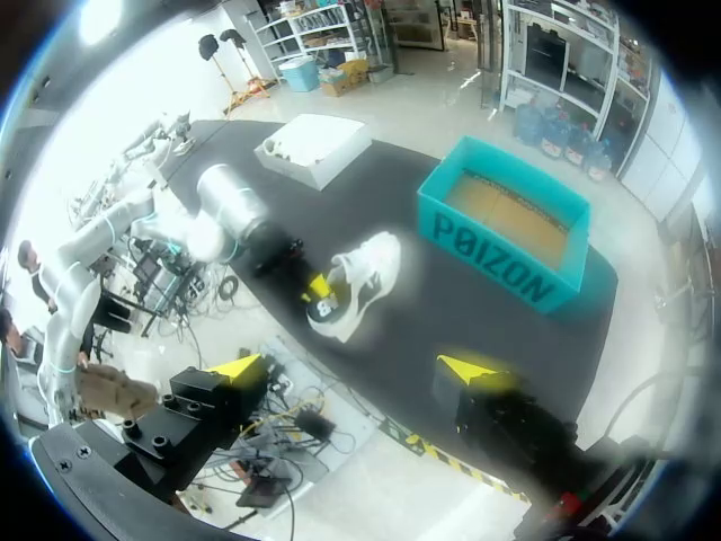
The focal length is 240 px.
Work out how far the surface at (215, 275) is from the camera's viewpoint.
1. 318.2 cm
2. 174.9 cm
2
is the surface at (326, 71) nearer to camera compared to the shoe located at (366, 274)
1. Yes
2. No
2
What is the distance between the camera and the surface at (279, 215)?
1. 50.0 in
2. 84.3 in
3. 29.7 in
3
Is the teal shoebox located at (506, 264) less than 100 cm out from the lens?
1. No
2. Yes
2
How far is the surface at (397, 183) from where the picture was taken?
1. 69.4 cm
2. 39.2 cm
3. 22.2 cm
1
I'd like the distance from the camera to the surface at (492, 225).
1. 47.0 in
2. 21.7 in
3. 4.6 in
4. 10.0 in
2
